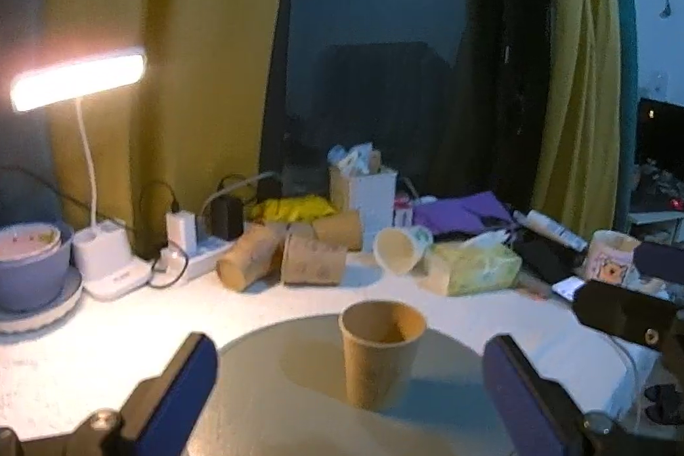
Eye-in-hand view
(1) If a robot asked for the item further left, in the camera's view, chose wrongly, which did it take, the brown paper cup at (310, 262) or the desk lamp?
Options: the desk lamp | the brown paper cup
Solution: the brown paper cup
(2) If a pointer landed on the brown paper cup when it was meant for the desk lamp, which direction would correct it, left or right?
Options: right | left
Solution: left
